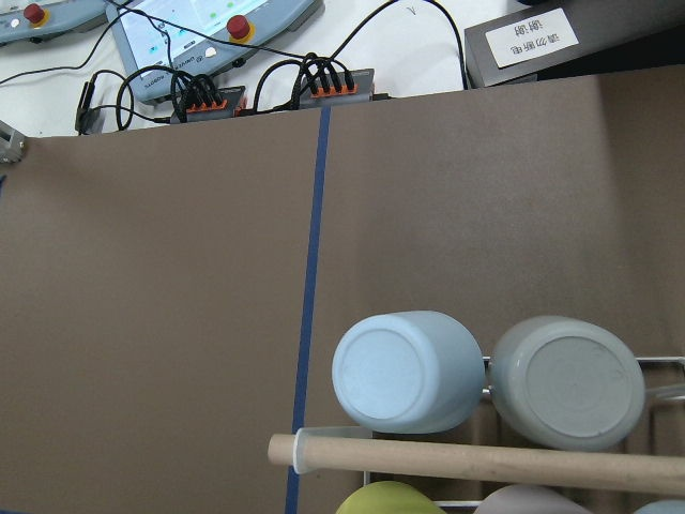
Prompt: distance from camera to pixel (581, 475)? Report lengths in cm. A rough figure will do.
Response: The depth is 20 cm.

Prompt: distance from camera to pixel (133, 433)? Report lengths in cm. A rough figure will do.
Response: The depth is 44 cm.

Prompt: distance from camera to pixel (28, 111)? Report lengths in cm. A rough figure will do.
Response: The depth is 77 cm.

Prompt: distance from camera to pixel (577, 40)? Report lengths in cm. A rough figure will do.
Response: The depth is 49 cm.

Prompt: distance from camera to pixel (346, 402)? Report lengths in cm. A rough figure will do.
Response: The depth is 25 cm.

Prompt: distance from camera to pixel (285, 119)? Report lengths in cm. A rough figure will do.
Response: The depth is 51 cm.

